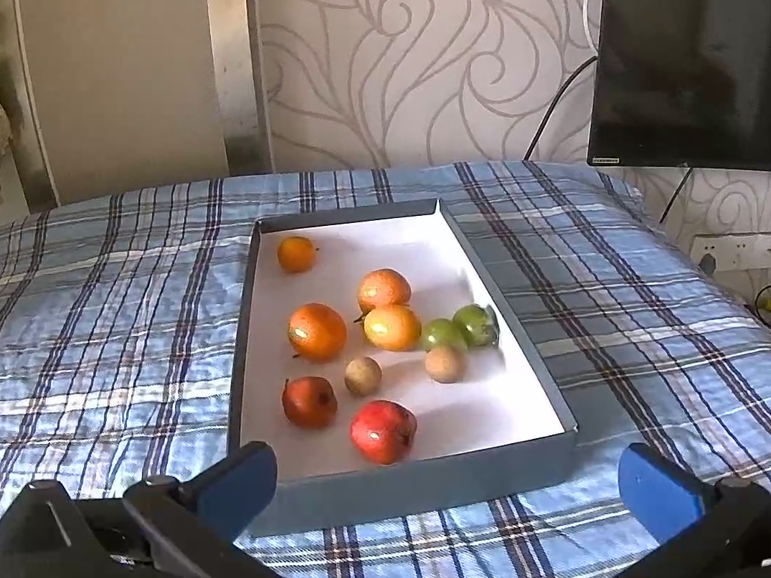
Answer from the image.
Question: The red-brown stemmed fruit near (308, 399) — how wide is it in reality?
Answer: About 0.033 m across.

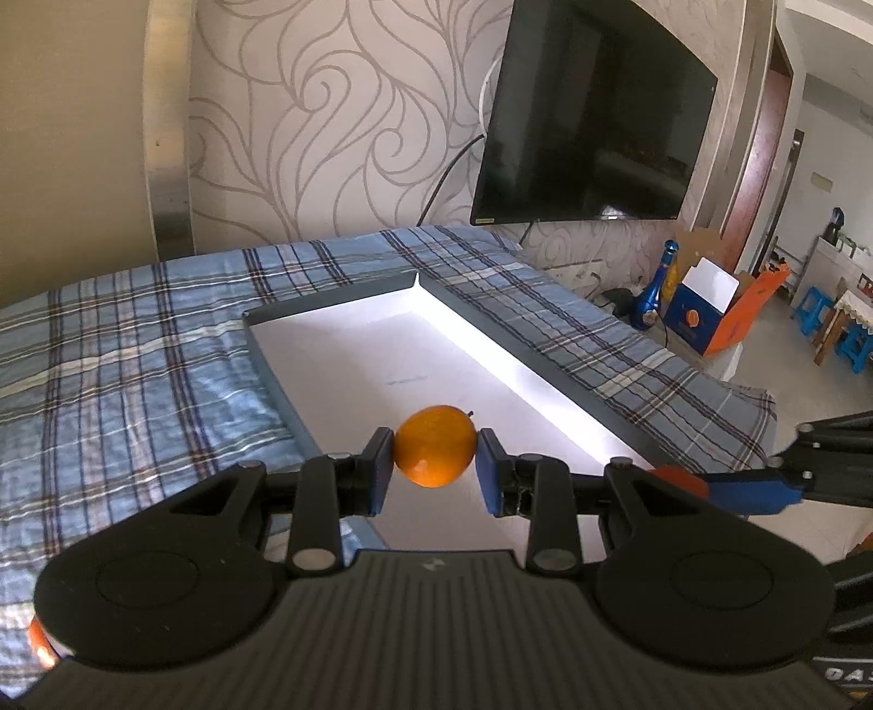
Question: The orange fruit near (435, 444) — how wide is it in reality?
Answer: About 0.031 m across.

